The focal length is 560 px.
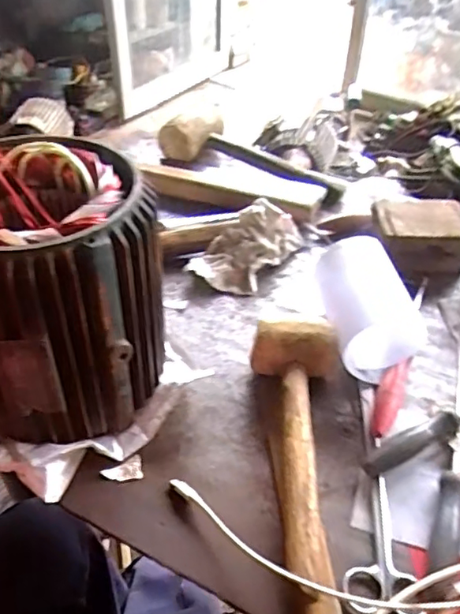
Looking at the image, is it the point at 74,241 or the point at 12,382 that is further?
the point at 12,382

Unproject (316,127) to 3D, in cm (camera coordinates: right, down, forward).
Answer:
(24.0, -50.1, 157.5)

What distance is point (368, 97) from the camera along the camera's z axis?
2056mm

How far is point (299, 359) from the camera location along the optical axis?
0.52 meters

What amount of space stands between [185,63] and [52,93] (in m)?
0.63

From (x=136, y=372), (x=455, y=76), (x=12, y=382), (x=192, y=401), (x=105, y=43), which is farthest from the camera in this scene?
(x=105, y=43)

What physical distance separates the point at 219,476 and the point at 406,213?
402 millimetres

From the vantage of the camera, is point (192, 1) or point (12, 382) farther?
point (192, 1)

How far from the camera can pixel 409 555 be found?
0.42m

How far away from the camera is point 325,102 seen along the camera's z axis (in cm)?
211.0

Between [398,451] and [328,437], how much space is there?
0.205 ft

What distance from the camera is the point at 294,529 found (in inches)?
15.86

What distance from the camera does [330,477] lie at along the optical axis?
469mm

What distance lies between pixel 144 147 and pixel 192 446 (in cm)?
59.0

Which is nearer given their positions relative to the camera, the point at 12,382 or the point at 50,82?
the point at 12,382

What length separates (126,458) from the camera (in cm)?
46.9

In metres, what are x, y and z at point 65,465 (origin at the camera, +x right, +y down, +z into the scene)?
(-0.137, 0.132, 0.460)

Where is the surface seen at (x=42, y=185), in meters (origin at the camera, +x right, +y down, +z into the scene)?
(-0.156, -0.101, 0.464)

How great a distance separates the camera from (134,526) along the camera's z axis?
1.406 feet

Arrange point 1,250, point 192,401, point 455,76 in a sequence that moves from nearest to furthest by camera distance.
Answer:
1. point 1,250
2. point 192,401
3. point 455,76

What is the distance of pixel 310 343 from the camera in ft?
1.67

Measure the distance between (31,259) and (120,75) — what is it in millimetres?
2092

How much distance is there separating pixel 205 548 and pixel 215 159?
61.0 centimetres
